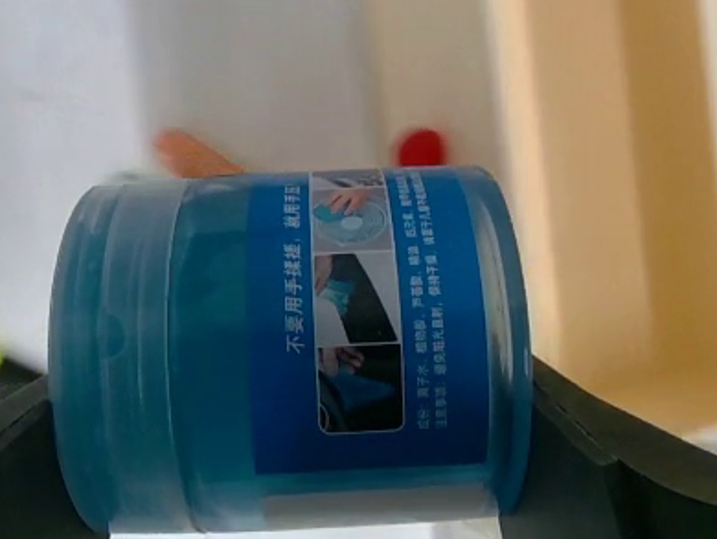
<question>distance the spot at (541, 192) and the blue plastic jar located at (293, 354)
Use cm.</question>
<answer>23.7</answer>
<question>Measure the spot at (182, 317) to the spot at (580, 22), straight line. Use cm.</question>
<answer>28.0</answer>
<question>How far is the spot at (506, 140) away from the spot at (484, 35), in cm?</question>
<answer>3.3</answer>
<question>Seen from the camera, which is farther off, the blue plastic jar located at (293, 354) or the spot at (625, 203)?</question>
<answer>spot at (625, 203)</answer>
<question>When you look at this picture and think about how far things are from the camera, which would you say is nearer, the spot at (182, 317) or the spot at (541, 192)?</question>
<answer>spot at (182, 317)</answer>
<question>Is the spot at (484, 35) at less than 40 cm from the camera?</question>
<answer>Yep.</answer>
